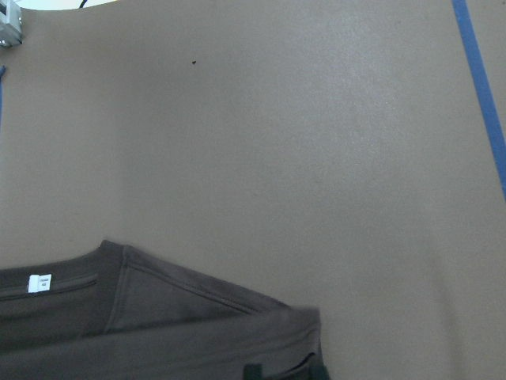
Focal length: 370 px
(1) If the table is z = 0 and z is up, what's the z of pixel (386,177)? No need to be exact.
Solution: Roughly 0 centimeters
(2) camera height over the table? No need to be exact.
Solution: Roughly 27 centimeters
